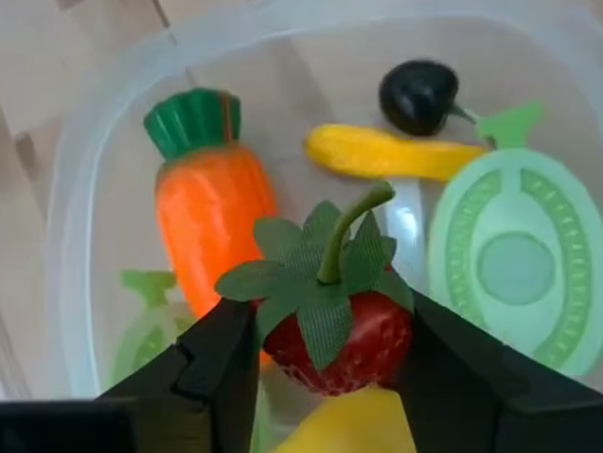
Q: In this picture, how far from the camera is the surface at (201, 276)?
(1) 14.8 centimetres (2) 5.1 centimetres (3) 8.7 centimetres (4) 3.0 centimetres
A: 1
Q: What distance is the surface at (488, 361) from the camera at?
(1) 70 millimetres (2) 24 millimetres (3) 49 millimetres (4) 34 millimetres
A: 1
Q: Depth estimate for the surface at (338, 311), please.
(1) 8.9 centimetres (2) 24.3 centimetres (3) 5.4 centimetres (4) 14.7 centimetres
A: 1
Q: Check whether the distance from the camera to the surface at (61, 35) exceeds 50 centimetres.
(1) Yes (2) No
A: 2
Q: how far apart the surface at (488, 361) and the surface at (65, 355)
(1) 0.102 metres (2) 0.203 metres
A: 2
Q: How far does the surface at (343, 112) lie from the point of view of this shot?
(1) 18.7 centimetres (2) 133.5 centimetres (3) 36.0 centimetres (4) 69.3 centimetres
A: 1
